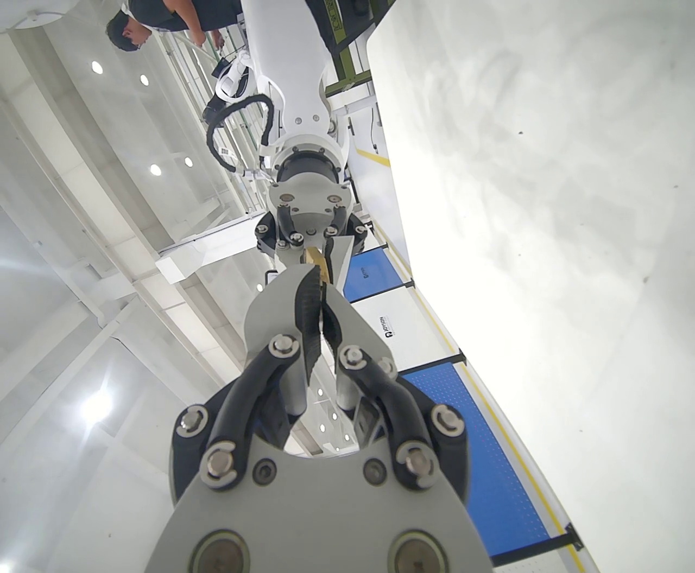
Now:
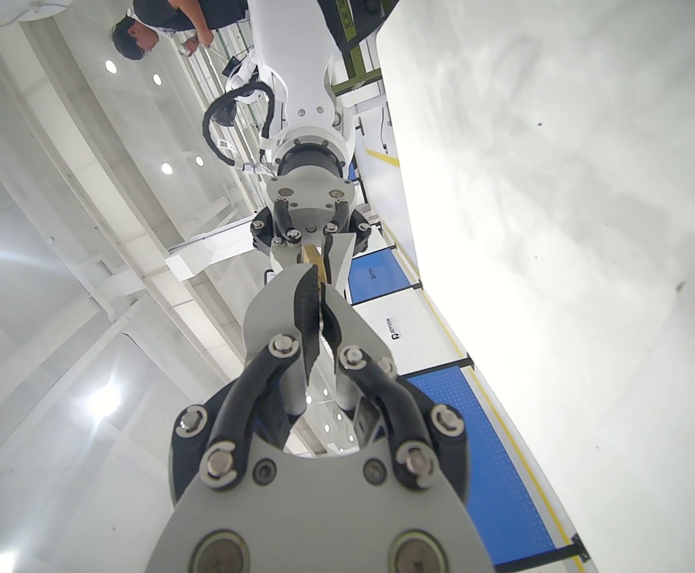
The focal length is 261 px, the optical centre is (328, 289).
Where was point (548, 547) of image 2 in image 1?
[543, 537]
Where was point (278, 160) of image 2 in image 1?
[277, 167]
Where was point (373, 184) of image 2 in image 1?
[364, 184]
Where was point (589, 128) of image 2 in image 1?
[565, 137]
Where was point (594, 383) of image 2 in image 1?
[576, 370]
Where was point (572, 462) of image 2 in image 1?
[558, 446]
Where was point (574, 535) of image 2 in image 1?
[568, 524]
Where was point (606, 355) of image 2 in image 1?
[585, 344]
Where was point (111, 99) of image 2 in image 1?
[97, 100]
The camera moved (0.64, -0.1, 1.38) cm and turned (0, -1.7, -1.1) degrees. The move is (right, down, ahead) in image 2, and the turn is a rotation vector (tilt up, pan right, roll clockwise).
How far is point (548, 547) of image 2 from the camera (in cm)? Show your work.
In image 1: (543, 537)
Lens distortion: too large to triangulate
Depth by eye ≈ 133.6 cm
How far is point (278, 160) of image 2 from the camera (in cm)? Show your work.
In image 1: (277, 167)
Lens distortion: small
With the camera's turn undone = (277, 167) rotated by (0, 1.7, 1.1) degrees = (287, 167)
Disparity in x = 287 - 278 = 9 px, too small to triangulate
Depth by eye ≈ 24.8 cm
